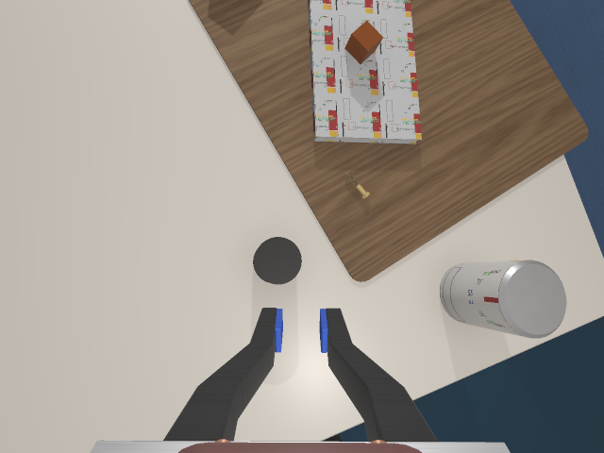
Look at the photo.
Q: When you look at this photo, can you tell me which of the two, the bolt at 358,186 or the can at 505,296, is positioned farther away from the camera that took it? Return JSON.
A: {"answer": "bolt"}
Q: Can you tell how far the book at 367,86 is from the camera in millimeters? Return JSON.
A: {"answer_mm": 439}
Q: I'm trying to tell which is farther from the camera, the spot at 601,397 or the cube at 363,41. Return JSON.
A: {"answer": "spot at 601,397"}
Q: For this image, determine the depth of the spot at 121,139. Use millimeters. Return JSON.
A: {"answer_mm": 399}
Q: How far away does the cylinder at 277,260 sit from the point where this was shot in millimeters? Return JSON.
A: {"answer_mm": 372}
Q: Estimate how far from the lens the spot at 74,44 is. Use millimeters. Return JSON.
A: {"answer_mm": 403}
